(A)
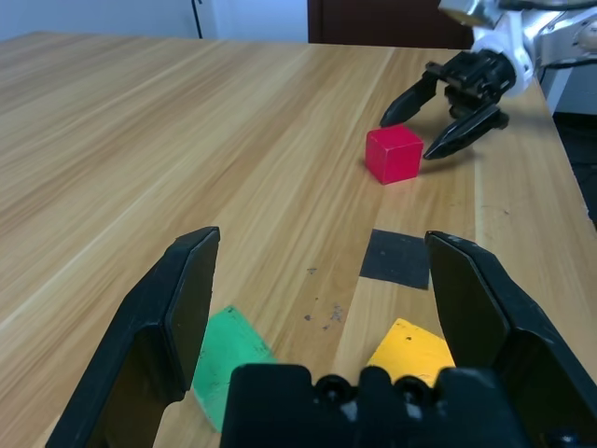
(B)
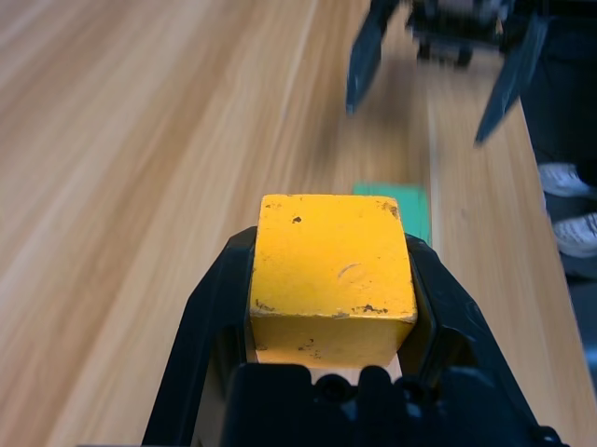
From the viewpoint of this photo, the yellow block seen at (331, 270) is 0.094m away.
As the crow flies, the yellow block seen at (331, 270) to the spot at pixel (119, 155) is 0.314m.
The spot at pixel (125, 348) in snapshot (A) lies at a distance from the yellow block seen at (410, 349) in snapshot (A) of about 0.149m.
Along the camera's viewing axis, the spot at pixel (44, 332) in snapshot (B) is 0.247m out.
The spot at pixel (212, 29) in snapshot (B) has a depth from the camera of 0.465m.
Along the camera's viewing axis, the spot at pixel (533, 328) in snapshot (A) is 0.073m out.
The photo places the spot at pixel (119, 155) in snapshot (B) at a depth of 0.342m.
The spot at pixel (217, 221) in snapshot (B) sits 0.297m from the camera.
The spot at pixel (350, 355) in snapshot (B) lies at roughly 0.103m from the camera.
